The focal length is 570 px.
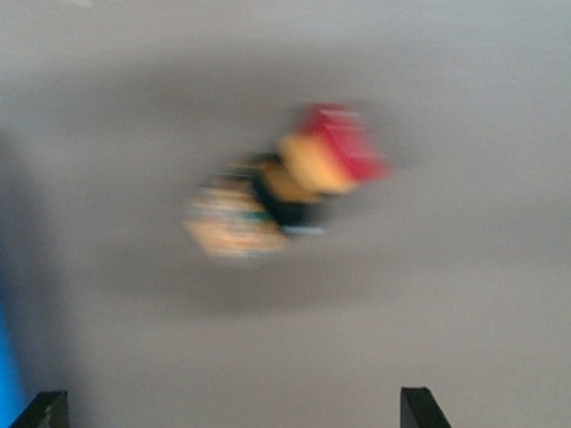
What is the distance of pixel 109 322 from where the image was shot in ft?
0.972

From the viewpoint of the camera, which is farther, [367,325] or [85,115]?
[367,325]

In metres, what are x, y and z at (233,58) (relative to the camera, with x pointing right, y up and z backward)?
(-0.023, 0.069, -0.249)

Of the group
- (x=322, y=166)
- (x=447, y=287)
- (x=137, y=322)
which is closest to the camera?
(x=322, y=166)

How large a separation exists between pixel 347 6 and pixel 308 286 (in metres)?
0.132

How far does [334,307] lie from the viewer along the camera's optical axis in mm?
283

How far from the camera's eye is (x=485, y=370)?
28.7 centimetres

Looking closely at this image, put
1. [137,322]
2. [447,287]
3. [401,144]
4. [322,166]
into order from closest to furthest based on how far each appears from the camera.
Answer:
1. [322,166]
2. [401,144]
3. [447,287]
4. [137,322]

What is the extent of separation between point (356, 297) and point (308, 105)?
3.83 inches

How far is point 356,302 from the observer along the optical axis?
281 millimetres

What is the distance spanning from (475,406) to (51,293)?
8.97 inches

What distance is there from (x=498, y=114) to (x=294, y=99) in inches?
3.52

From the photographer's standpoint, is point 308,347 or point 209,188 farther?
point 308,347

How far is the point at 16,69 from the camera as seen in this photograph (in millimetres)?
258

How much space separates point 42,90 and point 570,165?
0.798 ft

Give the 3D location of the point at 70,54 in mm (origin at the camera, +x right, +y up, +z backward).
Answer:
(-99, 73, -254)

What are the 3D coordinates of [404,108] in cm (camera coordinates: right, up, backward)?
(5.2, 4.7, -24.9)

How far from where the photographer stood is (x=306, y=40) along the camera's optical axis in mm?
244

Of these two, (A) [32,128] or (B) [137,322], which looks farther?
(B) [137,322]

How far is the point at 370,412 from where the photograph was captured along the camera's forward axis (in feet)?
0.987

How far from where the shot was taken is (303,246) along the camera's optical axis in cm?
27.4

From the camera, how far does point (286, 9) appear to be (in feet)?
0.789

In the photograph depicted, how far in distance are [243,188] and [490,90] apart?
0.114 metres
